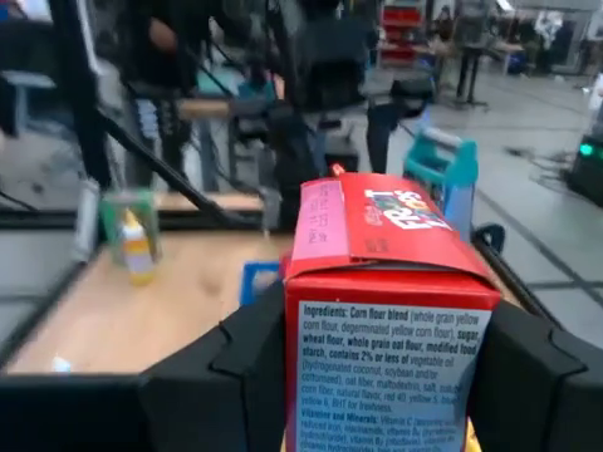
Input: Estimate the distance between the camera and the spot at (354, 291). Measure in m. Answer in a sentence.
Output: It's roughly 0.08 m from the lens.
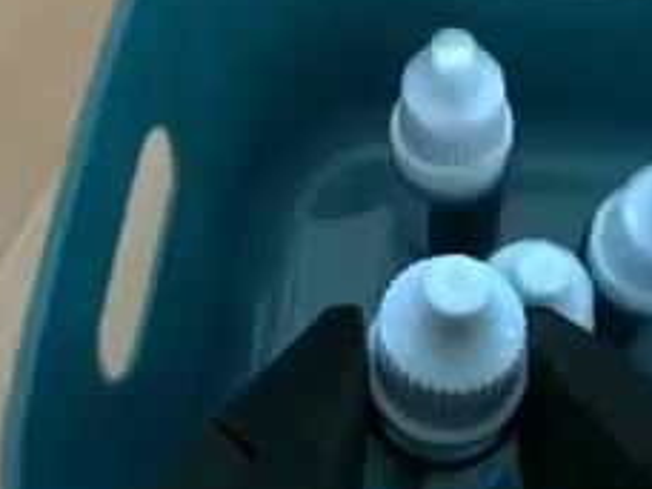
Input: Estimate the distance between the camera and the spot at (115, 58). Measure in m. Answer in a sentence.
Output: It's roughly 0.12 m from the lens.
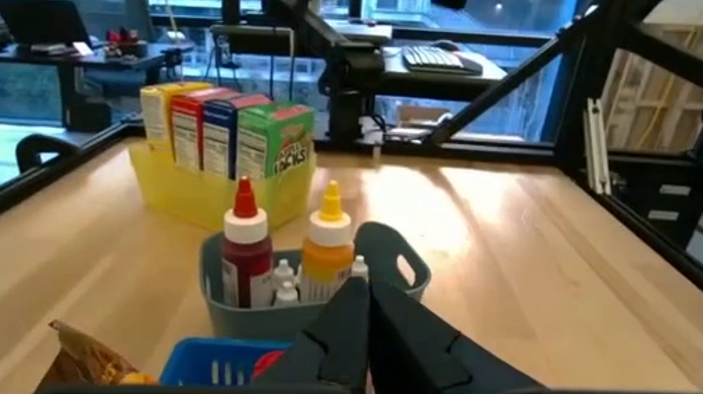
Input: Estimate the distance between the camera and the spot at (682, 294). Measure in m. Answer in a sentence.
Output: It's roughly 0.43 m from the lens.
